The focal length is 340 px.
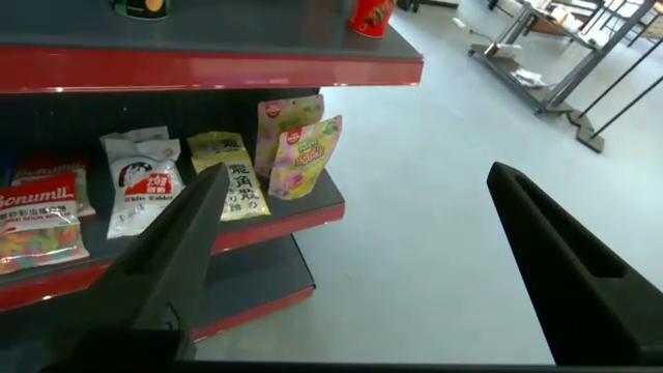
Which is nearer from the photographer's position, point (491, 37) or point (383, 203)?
point (383, 203)

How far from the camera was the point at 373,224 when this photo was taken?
1.602 metres

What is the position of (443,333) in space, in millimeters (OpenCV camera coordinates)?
(454, 582, 1361)

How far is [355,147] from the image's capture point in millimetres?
1898

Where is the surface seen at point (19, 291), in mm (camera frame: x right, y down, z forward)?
(-517, 172, 561)

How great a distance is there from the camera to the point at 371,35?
564mm

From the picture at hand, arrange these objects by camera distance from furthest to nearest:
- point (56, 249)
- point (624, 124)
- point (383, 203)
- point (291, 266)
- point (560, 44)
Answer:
point (560, 44), point (624, 124), point (383, 203), point (291, 266), point (56, 249)

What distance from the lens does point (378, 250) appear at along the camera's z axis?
152.0 centimetres

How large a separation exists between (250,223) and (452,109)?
82.83 inches

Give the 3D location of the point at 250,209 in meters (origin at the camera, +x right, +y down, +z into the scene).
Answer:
(-0.181, 0.050, 0.768)

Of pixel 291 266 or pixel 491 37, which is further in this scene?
pixel 491 37

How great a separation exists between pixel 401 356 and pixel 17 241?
3.766 feet

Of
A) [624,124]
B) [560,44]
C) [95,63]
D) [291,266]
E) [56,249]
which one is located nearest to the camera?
[95,63]

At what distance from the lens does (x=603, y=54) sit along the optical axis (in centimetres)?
256.1

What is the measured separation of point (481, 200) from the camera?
1947 mm

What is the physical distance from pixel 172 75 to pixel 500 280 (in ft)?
5.553

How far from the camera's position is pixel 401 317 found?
1346 mm

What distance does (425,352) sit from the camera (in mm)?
1286

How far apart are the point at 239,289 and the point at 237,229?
1.442ft

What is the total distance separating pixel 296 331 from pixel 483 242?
1076 millimetres

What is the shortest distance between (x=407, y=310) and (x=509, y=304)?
53.7cm

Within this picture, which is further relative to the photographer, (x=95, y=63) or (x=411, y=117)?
(x=411, y=117)

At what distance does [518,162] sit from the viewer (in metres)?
2.301
